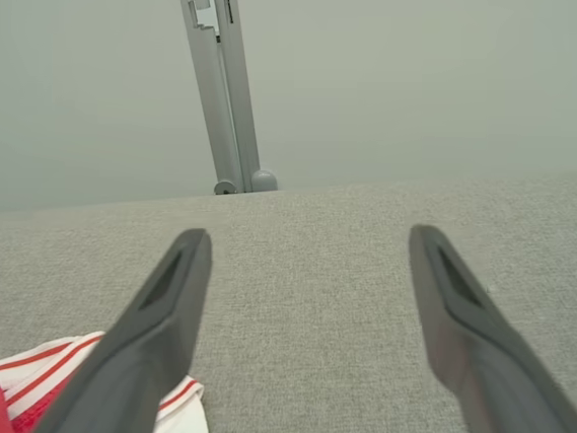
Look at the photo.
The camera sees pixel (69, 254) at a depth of 39cm.
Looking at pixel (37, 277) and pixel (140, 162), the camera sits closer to pixel (37, 277).
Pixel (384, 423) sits 24cm from the camera.
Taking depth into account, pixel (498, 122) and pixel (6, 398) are 68cm apart.
